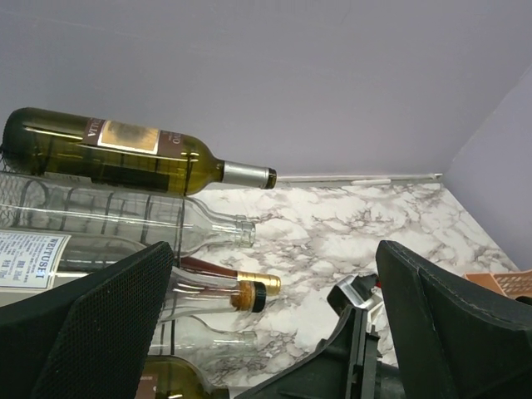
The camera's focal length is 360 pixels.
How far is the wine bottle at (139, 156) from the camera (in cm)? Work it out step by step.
True span ≈ 7.0 cm
Edges: (134, 188), (144, 127)
Apparent span = √((144 - 134)² + (188 - 127)²) = 62 px
Distance = focal length · true span / apparent span = 360 · 7.0 / 62 = 40.6 cm
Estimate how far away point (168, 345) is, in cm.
37.9
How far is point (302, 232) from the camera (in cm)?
64.5
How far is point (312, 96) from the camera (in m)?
0.62
